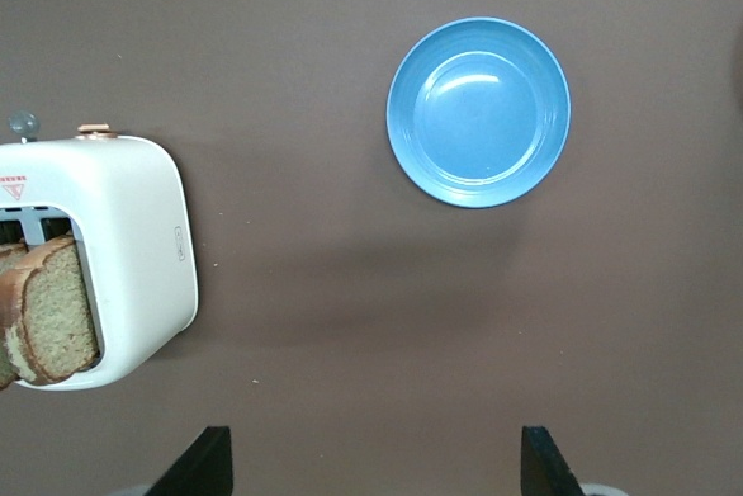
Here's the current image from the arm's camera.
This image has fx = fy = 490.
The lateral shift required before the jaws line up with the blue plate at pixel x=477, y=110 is 8.4cm to the right.
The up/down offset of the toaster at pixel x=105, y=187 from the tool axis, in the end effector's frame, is 9.4cm up.
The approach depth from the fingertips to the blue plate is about 39.9cm.
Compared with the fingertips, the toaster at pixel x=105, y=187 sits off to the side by 25.2cm to the left.
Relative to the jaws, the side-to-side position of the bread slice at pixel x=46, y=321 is 27.4cm to the left.
